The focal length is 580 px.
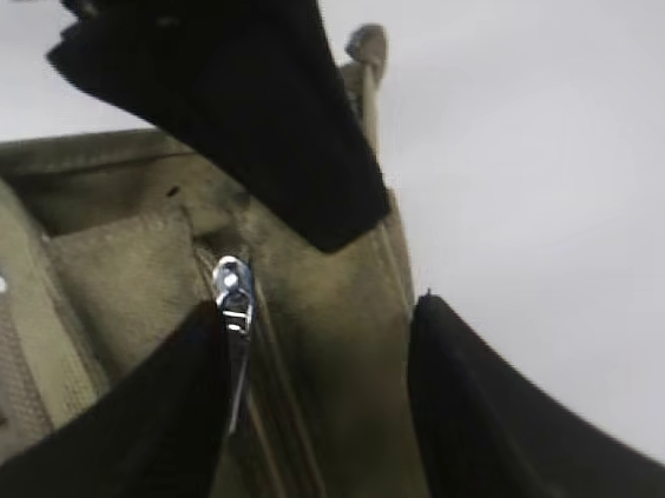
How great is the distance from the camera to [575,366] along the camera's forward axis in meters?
0.361

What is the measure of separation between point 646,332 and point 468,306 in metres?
0.114

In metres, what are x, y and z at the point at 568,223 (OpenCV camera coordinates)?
(0.148, -0.016, 0.365)

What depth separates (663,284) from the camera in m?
0.368

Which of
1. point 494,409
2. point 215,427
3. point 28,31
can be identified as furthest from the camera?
point 28,31

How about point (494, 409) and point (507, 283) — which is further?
point (507, 283)

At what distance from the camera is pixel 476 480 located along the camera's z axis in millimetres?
81

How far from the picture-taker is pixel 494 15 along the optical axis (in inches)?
14.05

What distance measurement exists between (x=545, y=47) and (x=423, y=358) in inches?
12.46

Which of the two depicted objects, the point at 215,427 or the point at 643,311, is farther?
the point at 643,311

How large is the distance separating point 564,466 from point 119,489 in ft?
0.159

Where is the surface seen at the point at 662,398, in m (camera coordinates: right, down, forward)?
(0.204, 0.092, 0.366)

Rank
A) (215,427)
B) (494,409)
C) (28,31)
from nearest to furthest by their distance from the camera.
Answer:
(494,409) < (215,427) < (28,31)

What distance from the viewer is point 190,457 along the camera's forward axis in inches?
3.63

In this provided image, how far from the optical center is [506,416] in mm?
77

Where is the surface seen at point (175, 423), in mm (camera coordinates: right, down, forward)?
(-22, 25, 83)

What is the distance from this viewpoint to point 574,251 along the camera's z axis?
36.4cm

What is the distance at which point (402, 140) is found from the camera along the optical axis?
354 mm

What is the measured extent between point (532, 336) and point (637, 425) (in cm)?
8.5

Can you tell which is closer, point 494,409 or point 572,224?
point 494,409

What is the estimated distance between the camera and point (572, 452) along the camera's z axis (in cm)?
6.9

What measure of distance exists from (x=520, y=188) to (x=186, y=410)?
313 mm

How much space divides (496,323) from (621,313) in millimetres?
80
